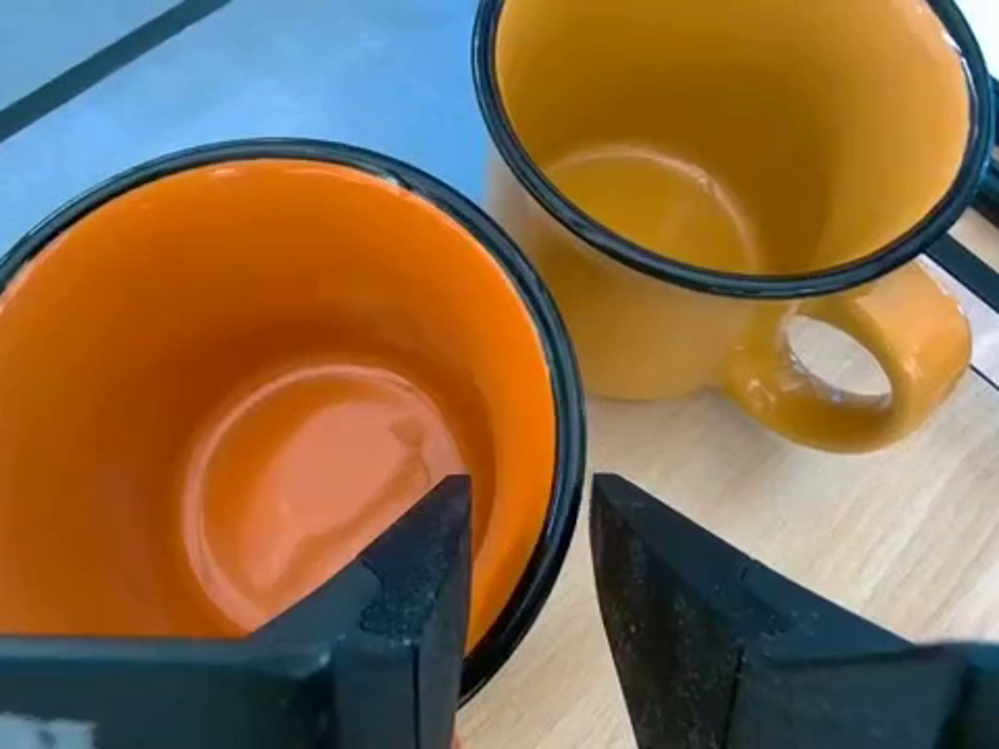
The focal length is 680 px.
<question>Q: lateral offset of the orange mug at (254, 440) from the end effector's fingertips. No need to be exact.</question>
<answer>Just about 6 cm to the left.</answer>
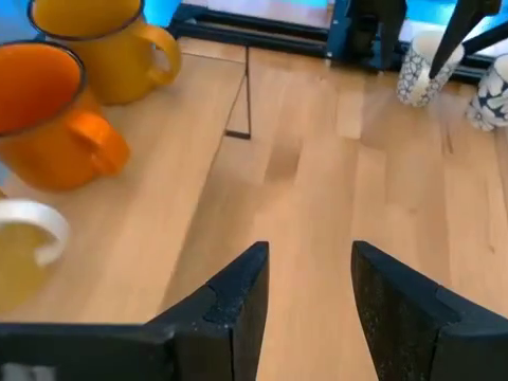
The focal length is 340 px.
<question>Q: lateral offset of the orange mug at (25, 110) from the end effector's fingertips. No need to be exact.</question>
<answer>Just about 25 cm to the left.</answer>
